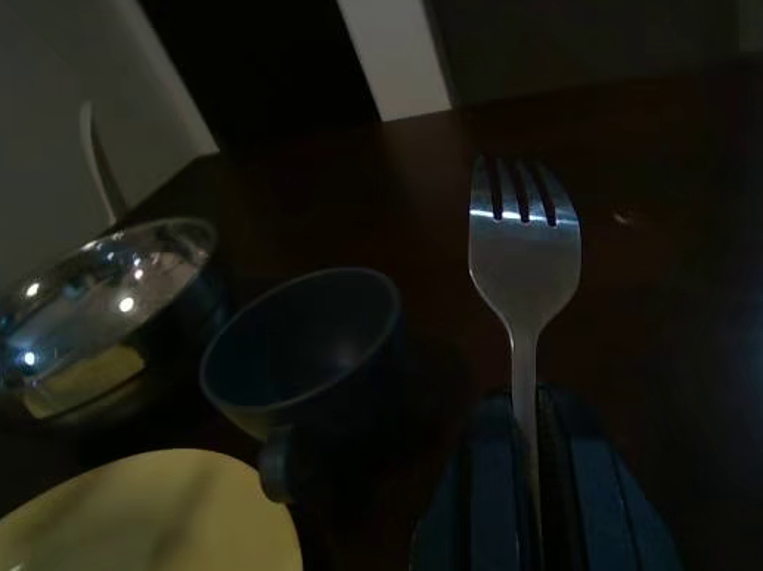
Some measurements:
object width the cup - 73 millimeters
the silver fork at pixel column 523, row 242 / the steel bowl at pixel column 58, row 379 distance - 266 millimeters
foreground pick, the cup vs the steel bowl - the cup
